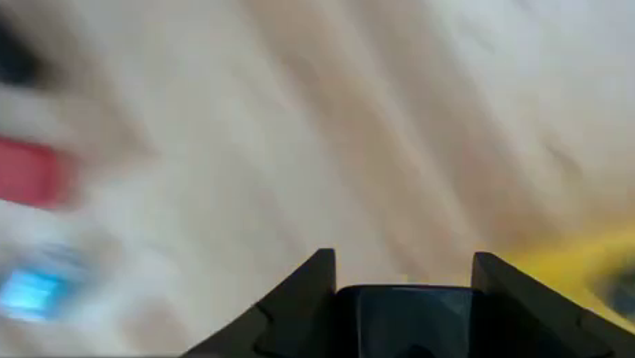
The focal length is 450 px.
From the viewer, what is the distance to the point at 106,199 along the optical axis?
0.277 m

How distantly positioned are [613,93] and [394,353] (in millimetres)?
194

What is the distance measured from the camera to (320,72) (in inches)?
9.28

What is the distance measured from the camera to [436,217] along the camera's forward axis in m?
0.233

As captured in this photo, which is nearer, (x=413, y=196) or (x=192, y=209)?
(x=413, y=196)

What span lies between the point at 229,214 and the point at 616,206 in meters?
0.207

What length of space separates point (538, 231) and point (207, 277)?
0.189 meters

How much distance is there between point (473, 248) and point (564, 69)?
0.331ft

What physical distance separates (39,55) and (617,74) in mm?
309

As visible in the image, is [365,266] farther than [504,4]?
Yes

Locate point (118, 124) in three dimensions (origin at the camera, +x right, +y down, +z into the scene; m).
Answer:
(-0.112, -0.031, 0.267)

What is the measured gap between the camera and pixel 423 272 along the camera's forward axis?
0.787ft

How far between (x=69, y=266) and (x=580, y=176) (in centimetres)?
29.3

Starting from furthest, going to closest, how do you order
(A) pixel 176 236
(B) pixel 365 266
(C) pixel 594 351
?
(A) pixel 176 236 > (B) pixel 365 266 > (C) pixel 594 351

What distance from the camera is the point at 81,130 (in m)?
0.273

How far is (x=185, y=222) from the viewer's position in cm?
26.8

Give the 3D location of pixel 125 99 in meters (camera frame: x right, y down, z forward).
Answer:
(-0.106, -0.044, 0.263)

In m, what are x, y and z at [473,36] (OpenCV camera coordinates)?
(0.077, -0.070, 0.215)

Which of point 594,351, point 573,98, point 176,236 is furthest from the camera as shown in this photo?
point 176,236

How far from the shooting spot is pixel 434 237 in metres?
0.236

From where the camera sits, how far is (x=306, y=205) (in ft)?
0.817

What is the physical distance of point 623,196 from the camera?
8.26 inches

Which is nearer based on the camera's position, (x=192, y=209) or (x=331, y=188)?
(x=331, y=188)
